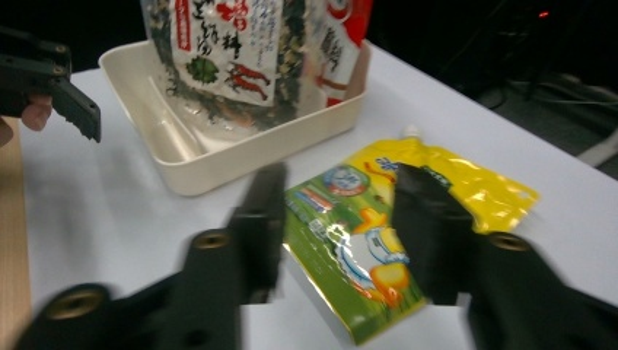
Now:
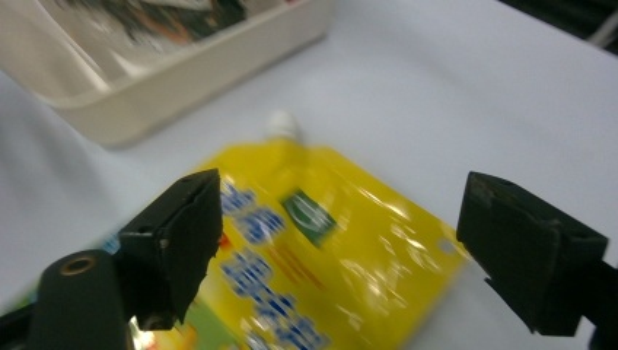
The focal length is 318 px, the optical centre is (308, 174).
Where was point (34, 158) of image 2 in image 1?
[129, 198]
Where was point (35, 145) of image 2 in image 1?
[131, 189]
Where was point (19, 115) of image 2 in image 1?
[122, 167]
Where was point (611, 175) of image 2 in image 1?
[579, 260]
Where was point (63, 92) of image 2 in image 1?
[156, 153]
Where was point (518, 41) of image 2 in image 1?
[508, 145]
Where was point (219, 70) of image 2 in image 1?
[271, 148]
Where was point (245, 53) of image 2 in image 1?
[292, 138]
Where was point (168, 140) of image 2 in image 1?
[226, 196]
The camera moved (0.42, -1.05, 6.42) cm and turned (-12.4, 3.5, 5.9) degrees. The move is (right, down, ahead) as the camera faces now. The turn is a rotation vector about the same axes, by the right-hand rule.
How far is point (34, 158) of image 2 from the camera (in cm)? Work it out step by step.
In image 1: (129, 198)
Lens distortion: small
With the camera's turn undone = (129, 198) rotated by (12.4, -3.5, -5.9) degrees = (102, 149)
Disparity in x = 102 - 34 = 68 px
Pixels from centre = 102 - 308 = -206 px
Depth = (focal length * move right - pixels from centre * move ahead) / disparity = (318 * 0.42 - (-206) * 6.42) / 68 = (133.56 - (-1322.52)) / 68 = 1456.08 / 68 = 21.4 cm
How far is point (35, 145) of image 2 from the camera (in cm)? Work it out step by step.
In image 1: (131, 189)
Lens distortion: small
With the camera's turn undone = (131, 189) rotated by (12.4, -3.5, -5.9) degrees = (102, 139)
Disparity in x = 102 - 35 = 67 px
Pixels from centre = 102 - 308 = -206 px
Depth = (focal length * move right - pixels from centre * move ahead) / disparity = (318 * 0.42 - (-206) * 6.42) / 67 = (133.56 - (-1322.52)) / 67 = 1456.08 / 67 = 21.7 cm
